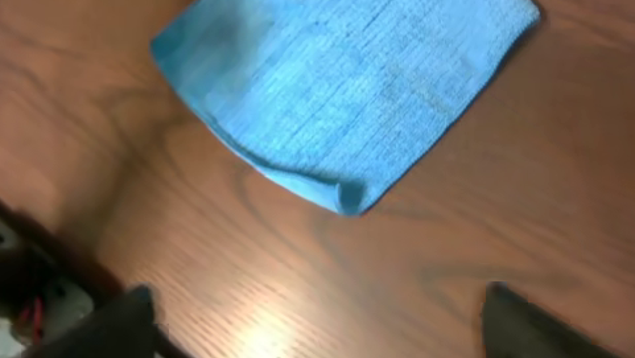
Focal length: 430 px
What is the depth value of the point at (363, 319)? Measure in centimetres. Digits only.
34.1
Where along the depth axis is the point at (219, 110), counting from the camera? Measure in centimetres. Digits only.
42.9
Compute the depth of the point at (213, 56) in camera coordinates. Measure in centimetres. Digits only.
44.8
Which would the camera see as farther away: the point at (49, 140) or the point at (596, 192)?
point at (49, 140)
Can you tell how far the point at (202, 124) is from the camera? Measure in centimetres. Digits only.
43.5
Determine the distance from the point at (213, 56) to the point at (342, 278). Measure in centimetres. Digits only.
26.6
